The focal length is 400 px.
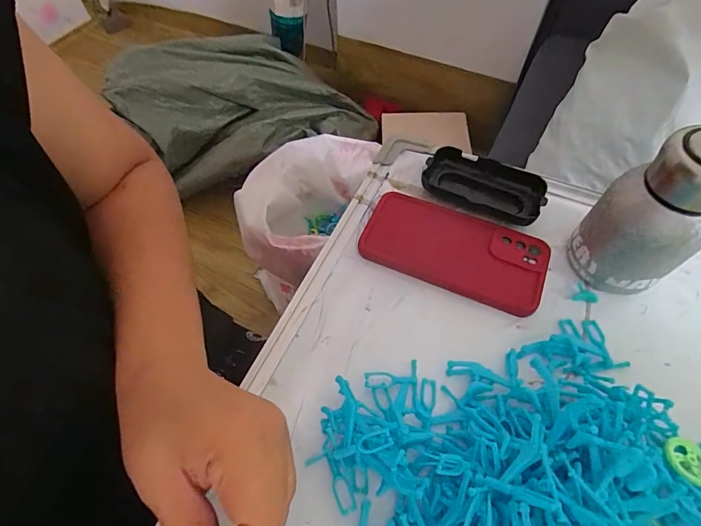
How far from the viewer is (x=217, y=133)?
1042mm

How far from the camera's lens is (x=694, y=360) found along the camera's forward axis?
1.013 feet

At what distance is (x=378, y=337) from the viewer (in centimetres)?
32.5

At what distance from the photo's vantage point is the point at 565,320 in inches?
12.74

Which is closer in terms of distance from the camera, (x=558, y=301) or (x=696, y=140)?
(x=696, y=140)

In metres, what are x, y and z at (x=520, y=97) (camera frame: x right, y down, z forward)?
(0.496, -0.484, 1.162)

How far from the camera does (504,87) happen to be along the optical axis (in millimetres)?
1007

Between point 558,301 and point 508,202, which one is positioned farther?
point 508,202

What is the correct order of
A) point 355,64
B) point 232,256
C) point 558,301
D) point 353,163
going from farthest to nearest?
point 355,64 > point 232,256 > point 353,163 > point 558,301

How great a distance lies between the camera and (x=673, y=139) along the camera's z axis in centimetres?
25.4

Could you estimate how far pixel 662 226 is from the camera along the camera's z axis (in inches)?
10.61

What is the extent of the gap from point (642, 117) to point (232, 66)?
0.938 metres

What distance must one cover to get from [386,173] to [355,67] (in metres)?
0.859

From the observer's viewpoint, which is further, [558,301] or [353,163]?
[353,163]

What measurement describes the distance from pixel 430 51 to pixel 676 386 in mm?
1237

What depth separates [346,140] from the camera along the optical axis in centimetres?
72.2

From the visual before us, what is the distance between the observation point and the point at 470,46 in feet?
3.954

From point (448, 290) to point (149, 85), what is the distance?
101.6 centimetres

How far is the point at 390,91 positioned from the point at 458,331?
3.277ft

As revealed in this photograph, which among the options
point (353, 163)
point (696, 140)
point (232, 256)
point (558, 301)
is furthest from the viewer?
point (232, 256)

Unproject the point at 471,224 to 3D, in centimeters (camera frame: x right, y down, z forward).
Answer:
(11.2, -3.6, 36.7)

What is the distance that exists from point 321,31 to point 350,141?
753mm

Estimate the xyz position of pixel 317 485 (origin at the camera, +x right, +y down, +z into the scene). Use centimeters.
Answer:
(-2.2, 15.3, 27.2)
